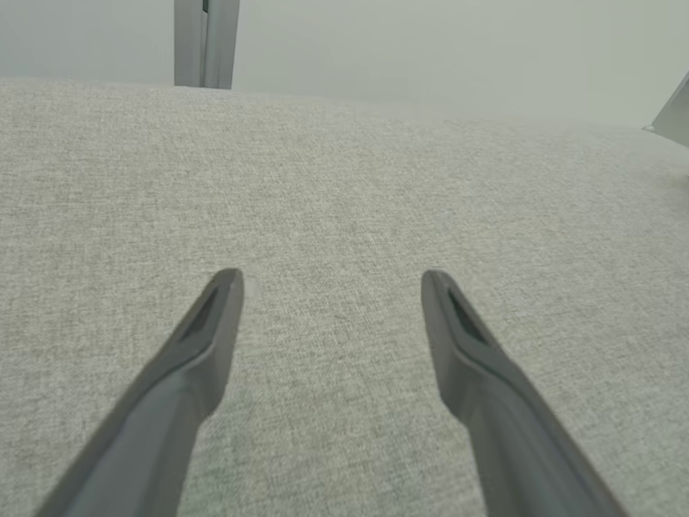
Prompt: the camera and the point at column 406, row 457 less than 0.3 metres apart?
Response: yep

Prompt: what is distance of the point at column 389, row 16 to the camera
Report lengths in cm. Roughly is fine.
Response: Somewhere near 62 centimetres.

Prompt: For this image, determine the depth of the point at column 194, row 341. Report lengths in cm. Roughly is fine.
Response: It's roughly 8 centimetres from the lens.

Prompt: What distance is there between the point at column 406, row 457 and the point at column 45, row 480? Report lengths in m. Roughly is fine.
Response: Best guess: 0.10 metres.

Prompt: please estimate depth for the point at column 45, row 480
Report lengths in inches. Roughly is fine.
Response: Its depth is about 4 inches.

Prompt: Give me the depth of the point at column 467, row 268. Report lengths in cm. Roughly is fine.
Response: 20 centimetres or so.

